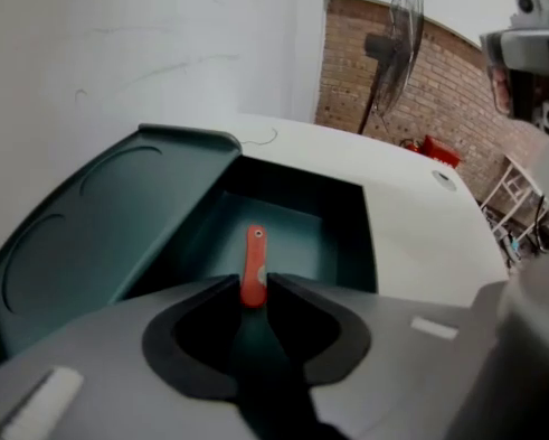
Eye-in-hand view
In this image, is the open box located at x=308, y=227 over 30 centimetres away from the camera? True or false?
False.
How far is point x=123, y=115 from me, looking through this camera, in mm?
117 millimetres.
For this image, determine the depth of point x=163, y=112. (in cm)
17.0 centimetres.
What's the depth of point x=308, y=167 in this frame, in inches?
10.0 inches.
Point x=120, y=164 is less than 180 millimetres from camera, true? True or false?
True.
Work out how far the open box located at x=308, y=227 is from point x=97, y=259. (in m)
0.169 metres.
